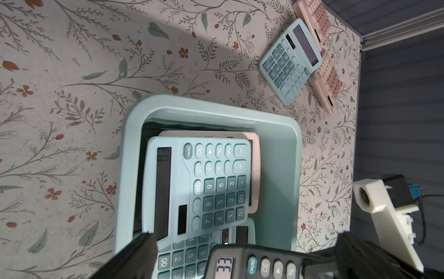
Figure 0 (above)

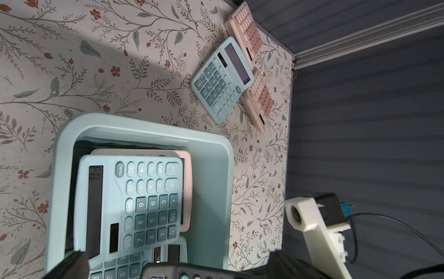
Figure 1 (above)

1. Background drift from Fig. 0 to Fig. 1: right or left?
left
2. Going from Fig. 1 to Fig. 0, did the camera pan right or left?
left
